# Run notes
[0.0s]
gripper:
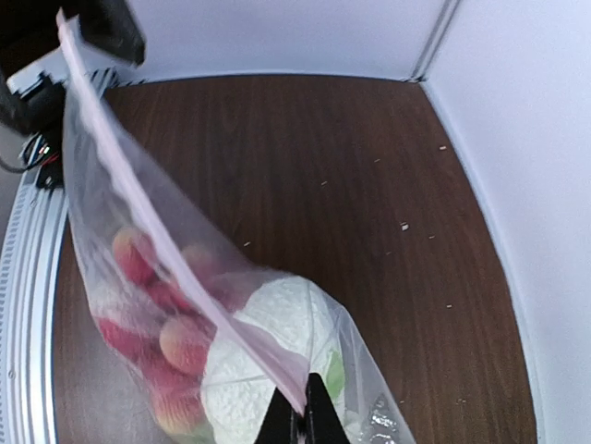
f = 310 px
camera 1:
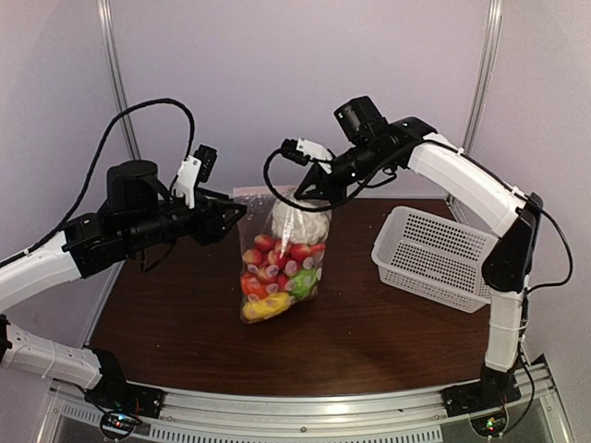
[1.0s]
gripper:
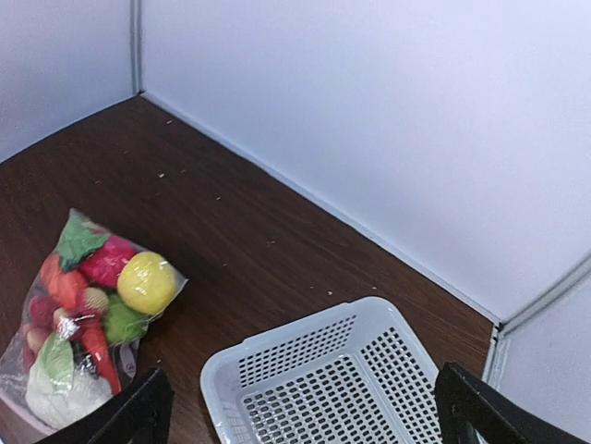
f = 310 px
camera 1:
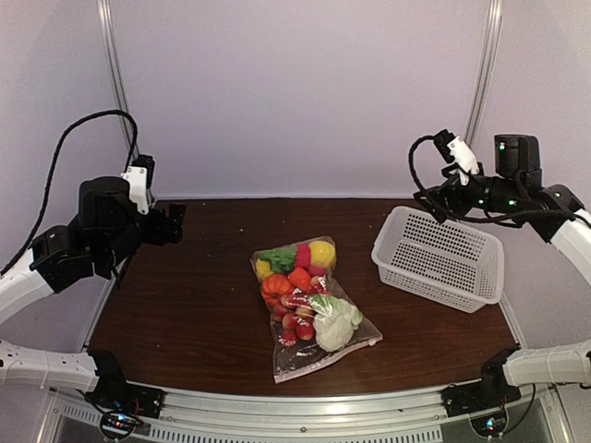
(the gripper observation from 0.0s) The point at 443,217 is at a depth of 481 mm.
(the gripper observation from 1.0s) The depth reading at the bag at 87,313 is 278 mm.
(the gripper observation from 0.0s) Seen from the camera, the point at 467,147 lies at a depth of 569 mm.
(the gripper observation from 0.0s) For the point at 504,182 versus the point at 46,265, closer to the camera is the point at 46,265.
